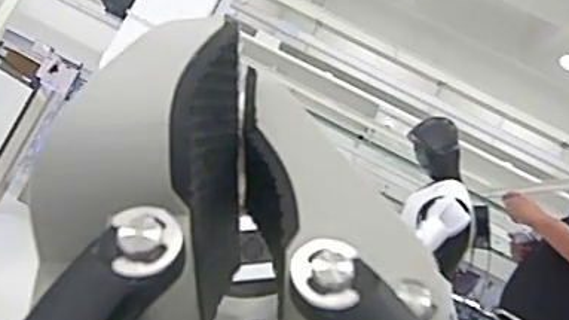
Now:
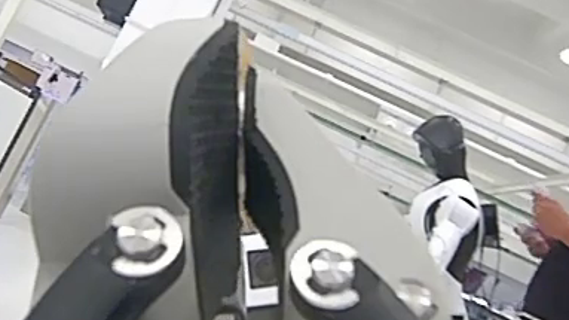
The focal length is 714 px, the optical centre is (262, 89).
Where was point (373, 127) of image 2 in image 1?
[371, 127]
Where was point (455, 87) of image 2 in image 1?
[453, 89]
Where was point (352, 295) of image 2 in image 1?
on the gripper
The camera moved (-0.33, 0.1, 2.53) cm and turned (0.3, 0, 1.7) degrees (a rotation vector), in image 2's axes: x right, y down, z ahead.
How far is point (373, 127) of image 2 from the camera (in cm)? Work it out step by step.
In image 1: (371, 127)
Lens distortion: small
Corrected for the turn = (371, 127) rotated by (-0.3, 0, -1.7) degrees = (372, 127)
Shift in x = 372 - 373 = -1 px, too small to triangulate
Depth: about 765.9 cm
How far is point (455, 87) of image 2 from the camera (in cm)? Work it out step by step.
In image 1: (453, 89)
Lens distortion: small
Corrected for the turn = (453, 89) rotated by (-0.3, 0, -1.7) degrees = (453, 87)
Shift in x = 453 - 455 = -2 px, too small to triangulate
Depth: about 769.4 cm
